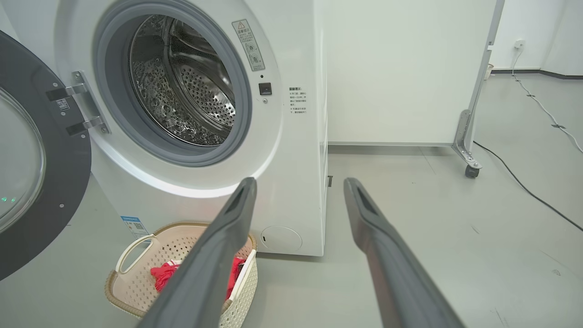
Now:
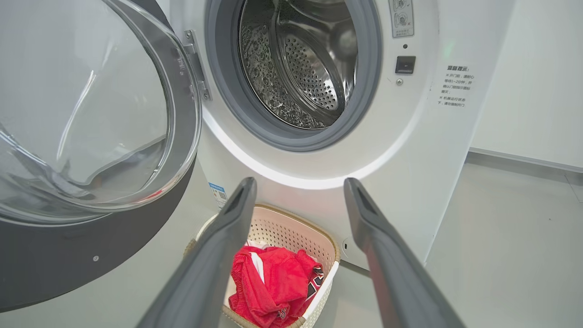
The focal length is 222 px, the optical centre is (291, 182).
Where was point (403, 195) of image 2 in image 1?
[291, 184]
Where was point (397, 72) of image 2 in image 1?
[261, 94]
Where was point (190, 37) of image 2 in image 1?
[79, 77]
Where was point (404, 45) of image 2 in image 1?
[261, 76]
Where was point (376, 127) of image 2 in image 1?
[259, 136]
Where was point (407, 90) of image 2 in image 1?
[272, 106]
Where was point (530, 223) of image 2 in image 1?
[400, 190]
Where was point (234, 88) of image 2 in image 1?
[132, 118]
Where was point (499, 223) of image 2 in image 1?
[379, 195]
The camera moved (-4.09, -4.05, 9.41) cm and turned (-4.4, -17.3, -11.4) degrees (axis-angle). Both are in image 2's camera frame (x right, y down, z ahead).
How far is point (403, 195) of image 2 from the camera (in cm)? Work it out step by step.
In image 1: (291, 184)
Lens distortion: small
Without the rotation = (291, 184) rotated by (4.4, 17.3, 11.4) degrees = (361, 173)
Disparity in x = 361 - 403 = -42 px
Pixels from centre = 361 - 291 = 70 px
Depth = (focal length · move right - pixels from centre · move ahead) / disparity = (222 · (-4.09) - 70 · 9.41) / (-42) = (-907.98 - 658.7) / (-42) = -1566.68 / (-42) = 37.3 cm
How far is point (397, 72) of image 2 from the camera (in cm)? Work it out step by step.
In image 1: (261, 94)
Lens distortion: small
Without the rotation = (261, 94) rotated by (4.4, 17.3, 11.4) degrees = (349, 74)
Disparity in x = 349 - 397 = -48 px
Pixels from centre = 349 - 291 = 58 px
Depth = (focal length · move right - pixels from centre · move ahead) / disparity = (222 · (-4.09) - 58 · 9.41) / (-48) = (-907.98 - 545.78) / (-48) = -1453.76 / (-48) = 30.3 cm
